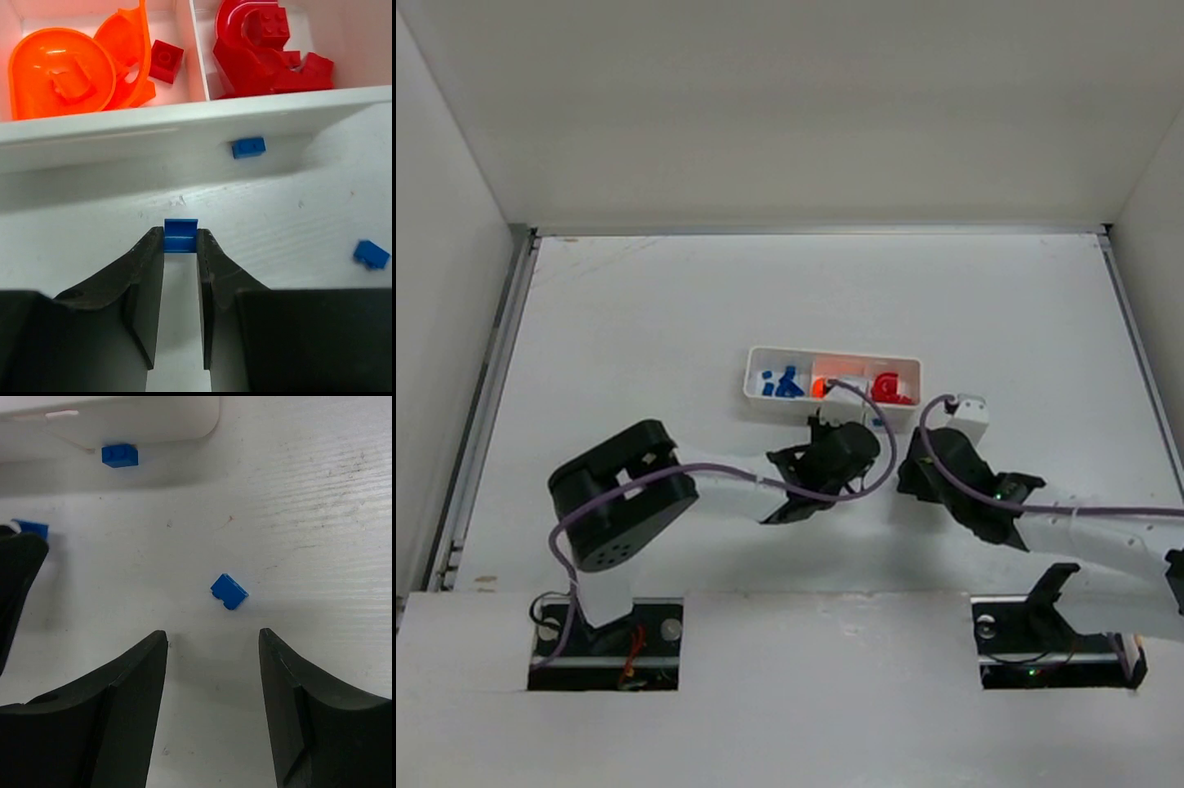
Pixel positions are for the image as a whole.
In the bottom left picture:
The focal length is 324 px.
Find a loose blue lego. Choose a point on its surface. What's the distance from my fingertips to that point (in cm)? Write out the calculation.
Where the fingertips would meet: pixel (212, 636), depth ≈ 14.9 cm
Loose blue lego: pixel (229, 591), depth ≈ 15.6 cm
Ahead = object depth - fingertip depth = 15.6 - 14.9 = 0.7 cm
Right of the fingertips ≈ 0.8 cm
Down from the fingertips ≈ -2.1 cm
Distance = sqrt(ahead^2 + right^2 + down^2) = sqrt(0.7^2 + 0.8^2 + (-2.1)^2) = 2.4 cm
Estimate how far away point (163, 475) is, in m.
0.167
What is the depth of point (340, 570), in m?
0.148
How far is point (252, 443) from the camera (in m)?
0.154
